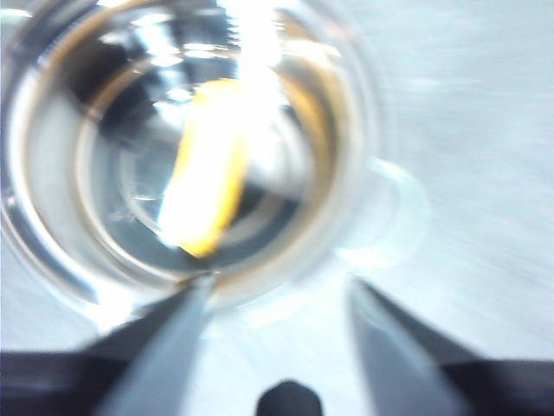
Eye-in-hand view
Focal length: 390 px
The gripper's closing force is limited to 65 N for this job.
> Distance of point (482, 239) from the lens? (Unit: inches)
15.2 inches.
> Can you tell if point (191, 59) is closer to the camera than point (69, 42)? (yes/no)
No.
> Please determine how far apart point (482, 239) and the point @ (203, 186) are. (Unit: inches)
10.8 inches.
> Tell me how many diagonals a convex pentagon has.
A convex pentagon has five diagonals.
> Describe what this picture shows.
A blurry, overexposed view from above a gripper shows a shiny metal bowl or pot with an elongated yellow object inside, resting on a pale grey surface.
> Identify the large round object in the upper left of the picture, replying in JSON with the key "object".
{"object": "shiny metal bowl or pot"}
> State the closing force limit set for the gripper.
65 N
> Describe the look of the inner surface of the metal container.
It is shiny and reflective, with curved bands of light and dark and bright highlights.
